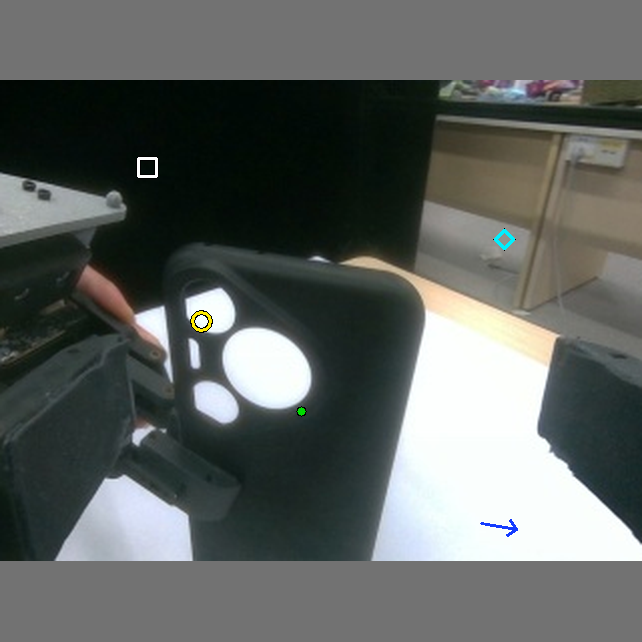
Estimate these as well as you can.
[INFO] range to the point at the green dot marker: 131 millimeters
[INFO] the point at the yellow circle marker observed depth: 126 millimeters
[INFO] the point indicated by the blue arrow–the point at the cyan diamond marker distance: 2377 millimeters
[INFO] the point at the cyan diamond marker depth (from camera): 2415 millimeters
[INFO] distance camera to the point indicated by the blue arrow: 276 millimeters
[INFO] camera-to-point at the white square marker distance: 1049 millimeters
